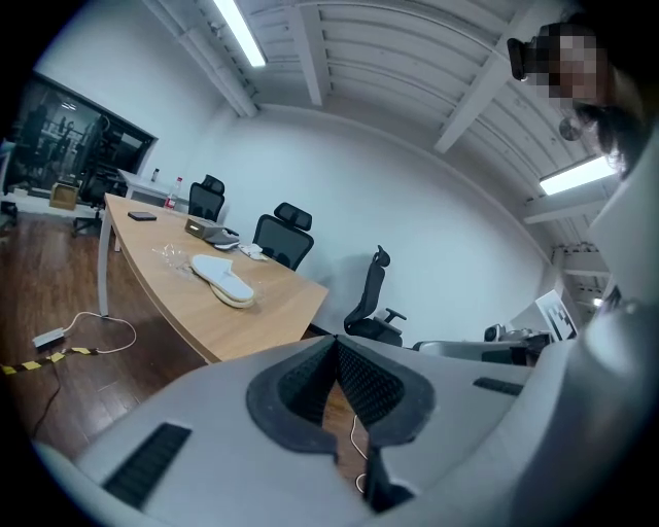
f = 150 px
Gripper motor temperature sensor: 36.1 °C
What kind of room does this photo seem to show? An office or workspace
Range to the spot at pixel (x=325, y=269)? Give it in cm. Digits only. 181
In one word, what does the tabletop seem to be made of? Wood
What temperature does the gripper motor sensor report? 36.1 °C
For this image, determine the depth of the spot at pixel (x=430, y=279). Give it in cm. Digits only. 171
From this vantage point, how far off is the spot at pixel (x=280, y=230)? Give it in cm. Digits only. 135
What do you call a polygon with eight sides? An octagon
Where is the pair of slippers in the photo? The slippers are on top of the table.
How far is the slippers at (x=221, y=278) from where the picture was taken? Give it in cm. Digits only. 39
